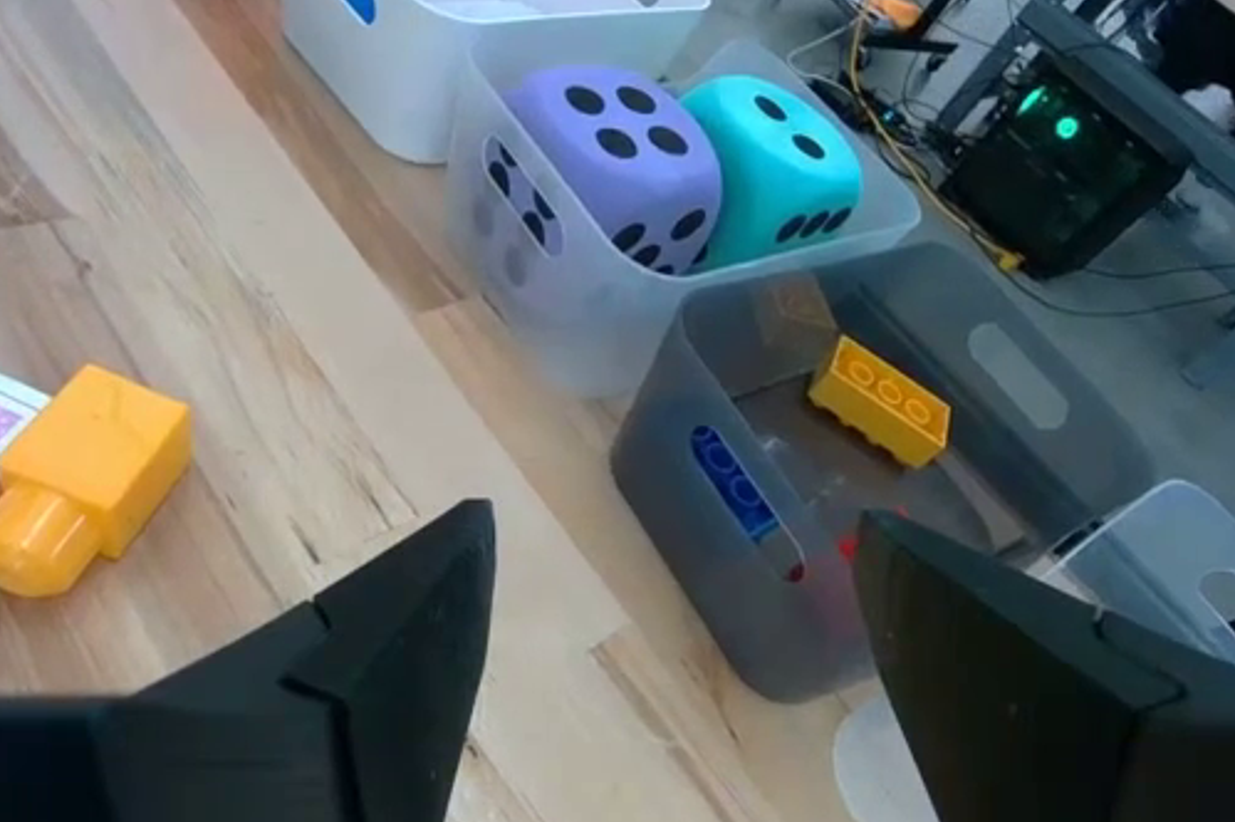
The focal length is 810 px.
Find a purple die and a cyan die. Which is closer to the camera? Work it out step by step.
Purple die: at (610, 125), depth: about 31.2 cm
Cyan die: at (785, 157), depth: about 34.9 cm
Comparison: 31.2 < 34.9
Closer to the camera: purple die
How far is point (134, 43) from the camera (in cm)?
36.0
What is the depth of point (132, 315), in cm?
27.8
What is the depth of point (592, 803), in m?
0.242
